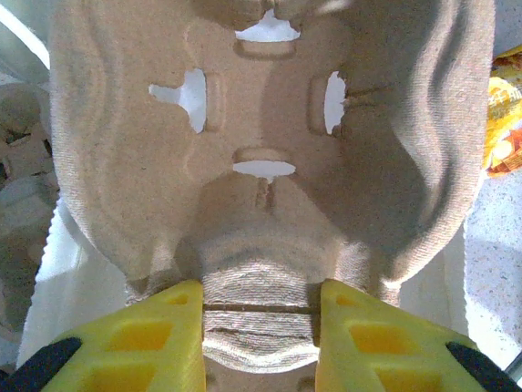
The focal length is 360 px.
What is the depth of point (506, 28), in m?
0.458
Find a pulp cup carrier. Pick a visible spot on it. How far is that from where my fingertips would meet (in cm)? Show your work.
Where the fingertips would meet: pixel (260, 303), depth ≈ 9.3 cm
Pulp cup carrier: pixel (265, 91), depth ≈ 12.1 cm
Forward = object depth - fingertip depth = 12.1 - 9.3 = 2.8 cm
Right of the fingertips ≈ 0.2 cm
Down from the fingertips ≈ -6.2 cm
Distance = √(forward² + right² + down²) = √(2.8² + 0.2² + (-6.2)²) = 6.8 cm
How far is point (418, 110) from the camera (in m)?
0.083
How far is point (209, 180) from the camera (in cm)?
11.5
